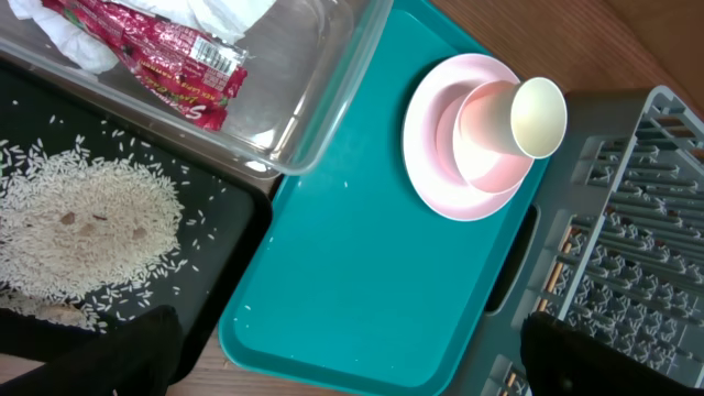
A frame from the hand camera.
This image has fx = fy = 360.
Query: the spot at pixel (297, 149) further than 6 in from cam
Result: Yes.
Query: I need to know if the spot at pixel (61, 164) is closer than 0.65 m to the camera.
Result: Yes.
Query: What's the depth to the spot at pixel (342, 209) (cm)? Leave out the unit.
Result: 37.6
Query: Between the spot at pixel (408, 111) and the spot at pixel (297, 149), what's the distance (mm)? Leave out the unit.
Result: 125
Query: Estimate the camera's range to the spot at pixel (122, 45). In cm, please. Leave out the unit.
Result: 24.5
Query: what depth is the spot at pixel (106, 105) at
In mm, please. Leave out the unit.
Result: 283
